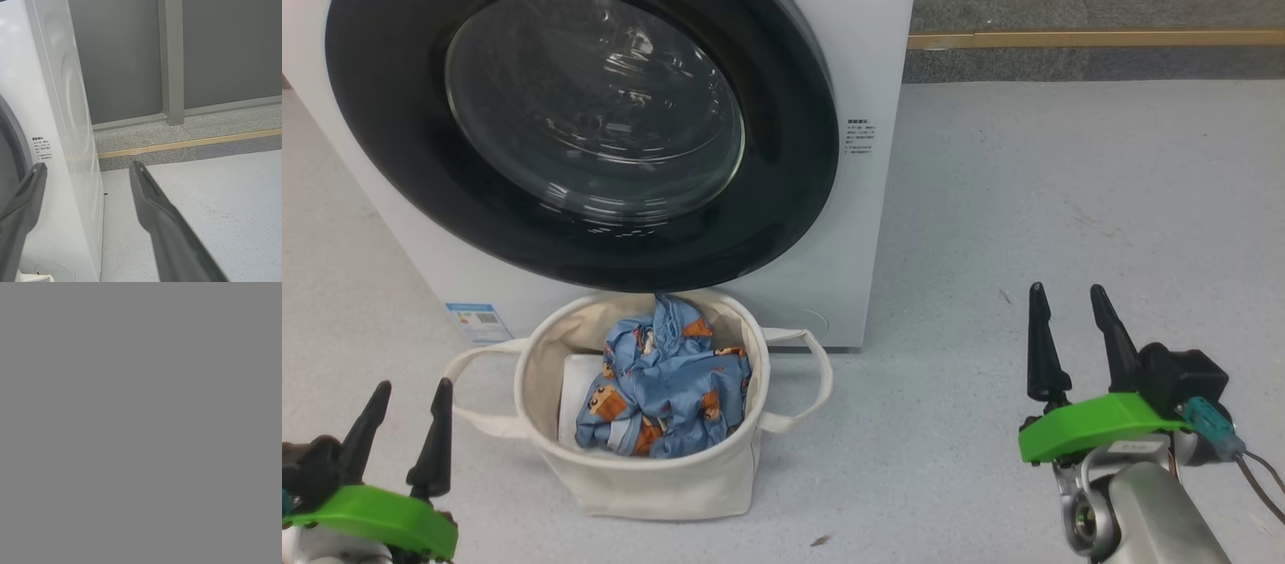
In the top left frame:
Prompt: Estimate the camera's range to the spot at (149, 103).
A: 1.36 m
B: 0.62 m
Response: A

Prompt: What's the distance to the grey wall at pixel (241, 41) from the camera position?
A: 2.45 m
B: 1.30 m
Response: B

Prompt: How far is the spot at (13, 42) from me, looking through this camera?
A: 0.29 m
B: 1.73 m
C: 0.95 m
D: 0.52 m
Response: A

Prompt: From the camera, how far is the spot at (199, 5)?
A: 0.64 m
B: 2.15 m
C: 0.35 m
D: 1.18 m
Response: D

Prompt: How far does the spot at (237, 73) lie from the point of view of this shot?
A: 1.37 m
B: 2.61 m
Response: A

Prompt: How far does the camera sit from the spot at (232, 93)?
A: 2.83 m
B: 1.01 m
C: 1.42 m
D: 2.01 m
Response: C

